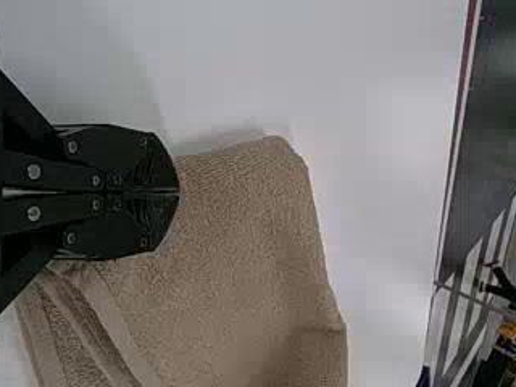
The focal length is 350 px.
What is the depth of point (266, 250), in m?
0.25
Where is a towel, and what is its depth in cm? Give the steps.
Pixel: (208, 312)
Edges: (22, 326), (323, 257)
Apparent span = sqrt((323 - 22)^2 + (326 - 257)^2) = 309 px
True span: about 18.6 cm
Distance from the camera = focal length * true span / apparent span = 350 * 18.6 / 309 = 21.1 cm
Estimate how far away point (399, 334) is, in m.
0.59
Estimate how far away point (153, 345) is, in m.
0.20
